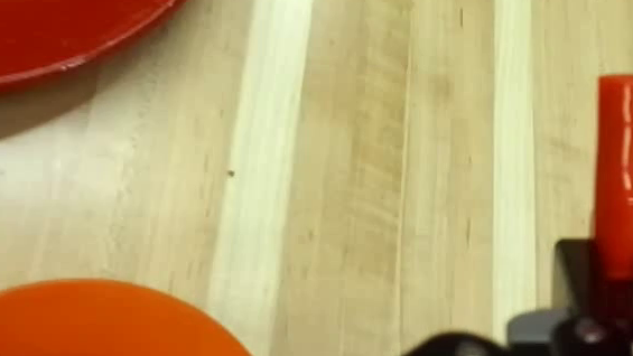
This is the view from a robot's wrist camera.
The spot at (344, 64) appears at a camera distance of 37 cm.
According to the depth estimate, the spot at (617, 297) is 15 cm from the camera.
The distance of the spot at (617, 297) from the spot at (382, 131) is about 22 cm.
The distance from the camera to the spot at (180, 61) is 34 cm.
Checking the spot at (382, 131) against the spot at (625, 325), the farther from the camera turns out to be the spot at (382, 131).
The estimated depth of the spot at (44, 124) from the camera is 30 cm.
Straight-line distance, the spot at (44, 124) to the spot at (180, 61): 6 cm.
